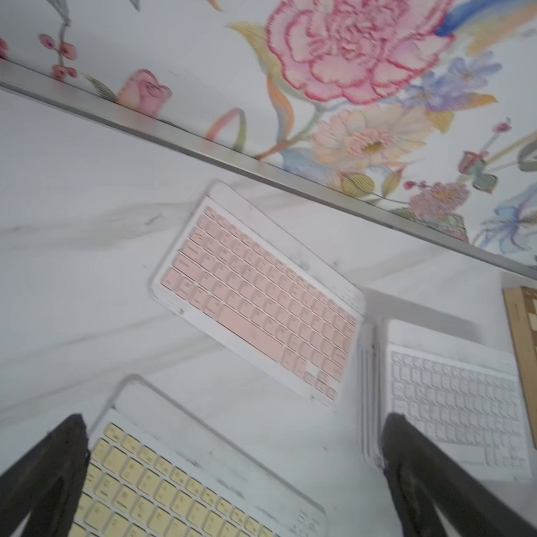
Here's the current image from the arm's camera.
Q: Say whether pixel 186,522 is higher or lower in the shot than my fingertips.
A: In the shot, pixel 186,522 appears lower than the fingertips.
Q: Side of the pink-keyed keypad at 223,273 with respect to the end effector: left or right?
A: Pretty sure it's left.
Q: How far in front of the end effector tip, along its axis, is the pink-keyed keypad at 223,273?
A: 8.7 inches.
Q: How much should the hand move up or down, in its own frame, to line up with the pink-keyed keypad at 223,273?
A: You'd move 2.7 inches down.
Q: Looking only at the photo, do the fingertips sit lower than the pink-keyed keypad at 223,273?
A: Yes.
